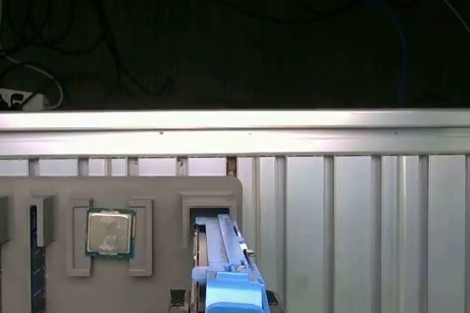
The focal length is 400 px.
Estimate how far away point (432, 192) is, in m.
0.334
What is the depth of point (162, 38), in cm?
115.5
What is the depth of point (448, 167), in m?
0.333
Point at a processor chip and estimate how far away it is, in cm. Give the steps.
Position in the image: (111, 227)
Edge pixels: (87, 232), (134, 234)
Apparent span = √((134 − 87)² + (234 − 232)²) = 47 px
True span ≈ 3.6 cm
Distance = focal length × true span ÷ apparent span = 400 × 3.6 ÷ 47 = 30.6 cm
